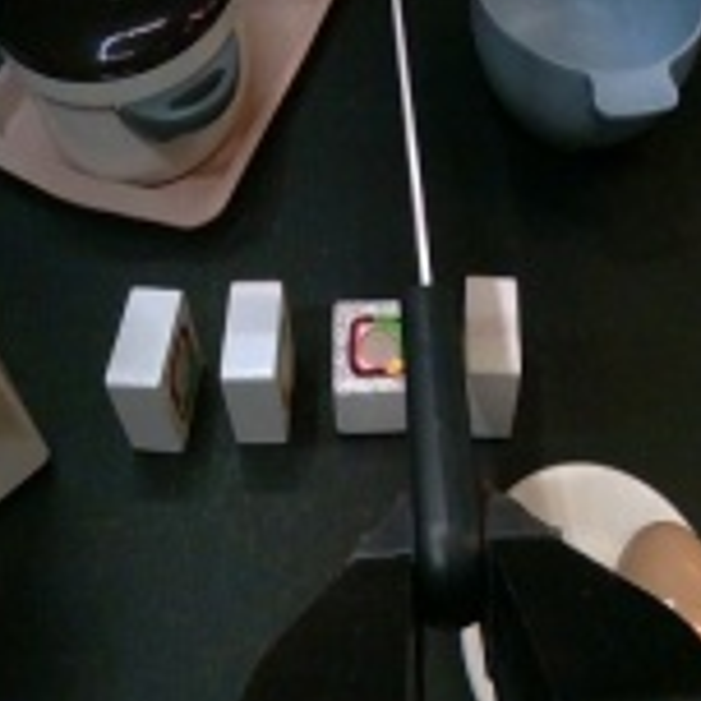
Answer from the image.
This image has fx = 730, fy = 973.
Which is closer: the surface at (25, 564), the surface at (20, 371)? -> The surface at (25, 564)
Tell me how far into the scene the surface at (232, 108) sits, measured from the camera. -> 34.6 centimeters
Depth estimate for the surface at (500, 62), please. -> 33.6 centimeters
